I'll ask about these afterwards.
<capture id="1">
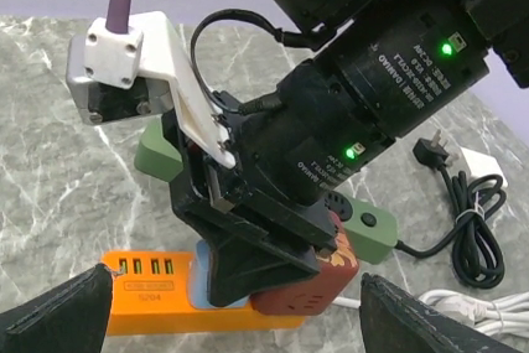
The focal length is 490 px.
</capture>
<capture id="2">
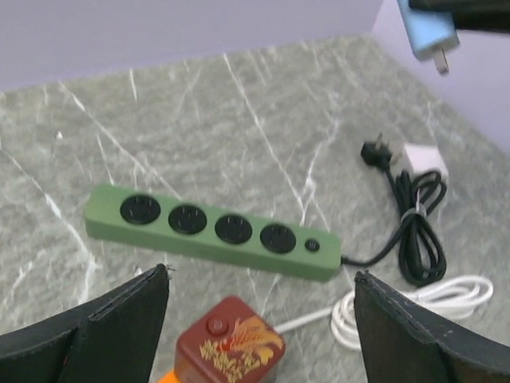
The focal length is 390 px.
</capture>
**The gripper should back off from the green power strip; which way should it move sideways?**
Right.

